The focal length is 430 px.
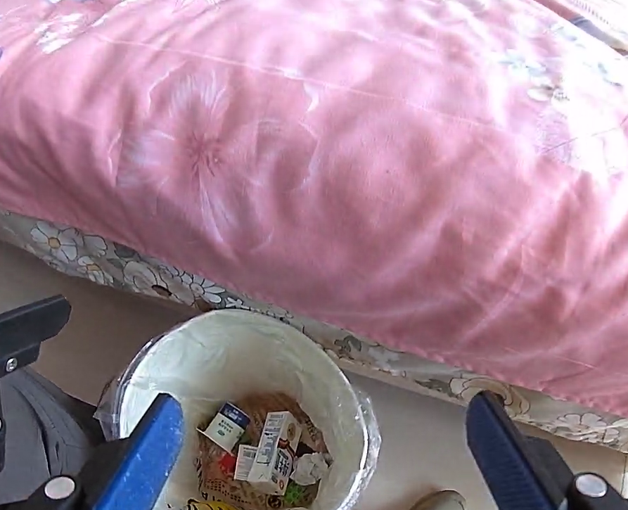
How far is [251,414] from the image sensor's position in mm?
628

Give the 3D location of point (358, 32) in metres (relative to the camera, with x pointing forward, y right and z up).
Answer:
(0.299, 0.033, 0.171)

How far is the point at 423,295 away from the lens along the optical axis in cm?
26.7

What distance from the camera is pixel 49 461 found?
31.4 cm

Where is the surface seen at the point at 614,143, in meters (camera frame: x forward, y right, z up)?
(0.248, 0.214, 0.085)

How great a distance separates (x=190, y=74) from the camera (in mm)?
277

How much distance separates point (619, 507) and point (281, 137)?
0.249 metres

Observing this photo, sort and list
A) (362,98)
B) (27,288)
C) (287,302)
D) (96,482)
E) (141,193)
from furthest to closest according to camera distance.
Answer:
(27,288), (287,302), (141,193), (362,98), (96,482)

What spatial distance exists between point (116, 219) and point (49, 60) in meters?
0.161

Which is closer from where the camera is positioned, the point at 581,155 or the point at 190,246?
the point at 581,155

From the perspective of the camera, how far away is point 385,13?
1.074ft

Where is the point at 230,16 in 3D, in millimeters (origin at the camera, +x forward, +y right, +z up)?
(310, -68, 196)

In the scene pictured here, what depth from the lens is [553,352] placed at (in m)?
0.256

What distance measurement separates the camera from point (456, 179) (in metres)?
0.241

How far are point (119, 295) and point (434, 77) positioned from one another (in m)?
0.707

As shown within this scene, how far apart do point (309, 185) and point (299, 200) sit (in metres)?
0.012

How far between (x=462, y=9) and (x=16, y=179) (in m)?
0.457

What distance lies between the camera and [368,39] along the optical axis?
0.293m

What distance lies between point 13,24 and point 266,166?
1.305 ft

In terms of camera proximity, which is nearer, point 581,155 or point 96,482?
point 96,482

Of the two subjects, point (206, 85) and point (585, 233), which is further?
point (206, 85)

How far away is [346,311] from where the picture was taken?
0.308 m

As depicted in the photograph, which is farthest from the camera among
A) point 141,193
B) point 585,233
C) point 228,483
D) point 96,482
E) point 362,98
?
point 228,483
